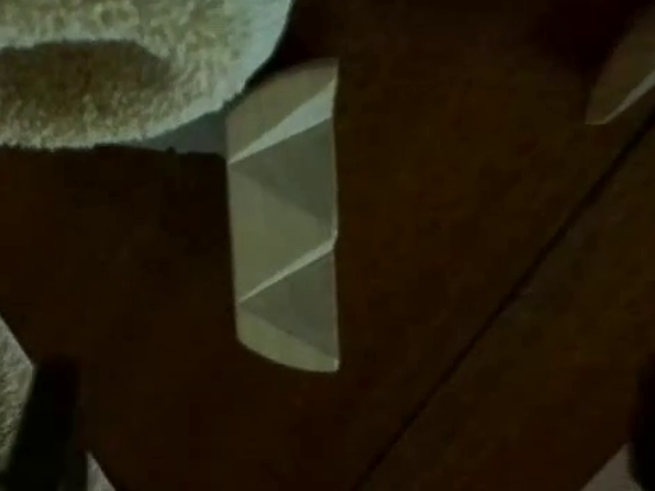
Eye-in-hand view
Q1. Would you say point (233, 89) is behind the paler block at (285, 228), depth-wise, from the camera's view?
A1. No.

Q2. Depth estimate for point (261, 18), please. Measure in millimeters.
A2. 185 millimeters.

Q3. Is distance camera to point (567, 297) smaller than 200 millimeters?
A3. No.

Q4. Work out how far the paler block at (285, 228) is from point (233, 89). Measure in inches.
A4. 1.6 inches.

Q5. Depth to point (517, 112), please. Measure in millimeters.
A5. 237 millimeters.

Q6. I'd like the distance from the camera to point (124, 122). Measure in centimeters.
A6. 19.4 centimeters.

